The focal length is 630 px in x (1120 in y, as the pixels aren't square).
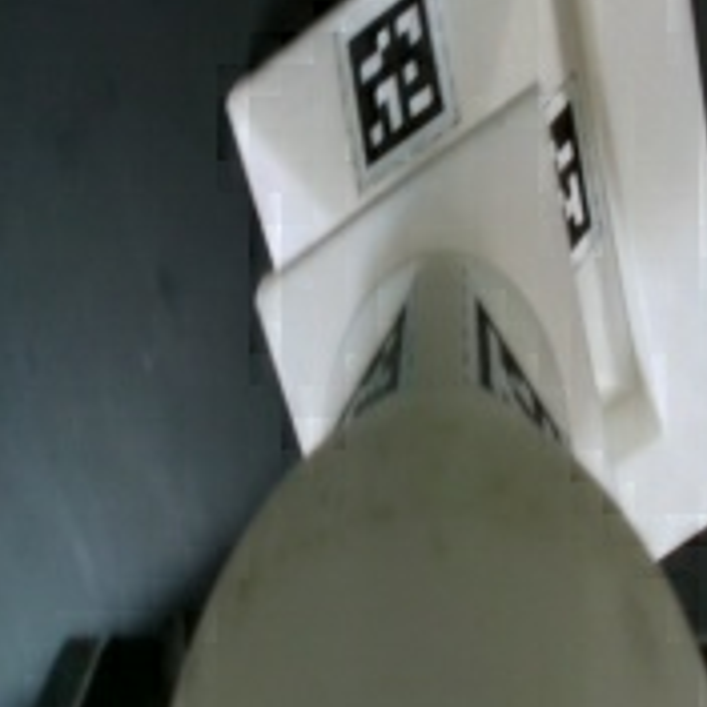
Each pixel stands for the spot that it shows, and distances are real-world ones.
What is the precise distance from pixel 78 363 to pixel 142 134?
4.8 cm

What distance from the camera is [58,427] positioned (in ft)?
0.68

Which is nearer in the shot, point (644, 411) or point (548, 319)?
point (548, 319)

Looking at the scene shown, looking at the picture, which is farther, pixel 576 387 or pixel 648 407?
pixel 648 407

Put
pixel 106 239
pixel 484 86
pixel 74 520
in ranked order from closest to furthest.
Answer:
1. pixel 484 86
2. pixel 106 239
3. pixel 74 520

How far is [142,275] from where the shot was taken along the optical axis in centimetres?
19.4

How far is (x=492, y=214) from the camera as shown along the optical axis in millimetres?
114

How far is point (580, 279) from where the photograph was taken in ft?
0.54

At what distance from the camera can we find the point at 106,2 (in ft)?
0.58

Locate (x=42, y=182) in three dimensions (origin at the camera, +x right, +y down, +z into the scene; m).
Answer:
(-0.090, -0.028, 0.190)

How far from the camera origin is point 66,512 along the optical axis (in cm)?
21.4

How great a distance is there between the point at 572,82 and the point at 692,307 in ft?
0.14

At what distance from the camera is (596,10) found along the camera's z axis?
5.55 inches

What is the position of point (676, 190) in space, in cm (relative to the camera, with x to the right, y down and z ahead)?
(7.7, -2.2, 14.8)

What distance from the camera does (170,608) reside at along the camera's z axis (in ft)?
0.72

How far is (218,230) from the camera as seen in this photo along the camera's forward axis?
190mm

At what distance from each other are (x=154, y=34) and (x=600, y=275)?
126 mm

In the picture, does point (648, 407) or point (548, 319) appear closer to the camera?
point (548, 319)

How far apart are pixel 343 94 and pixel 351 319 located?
52 millimetres

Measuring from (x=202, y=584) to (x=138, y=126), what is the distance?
3.44 inches

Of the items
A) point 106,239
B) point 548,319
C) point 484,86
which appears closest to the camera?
point 548,319

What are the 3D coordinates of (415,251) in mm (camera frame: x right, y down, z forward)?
(12, -11, 117)
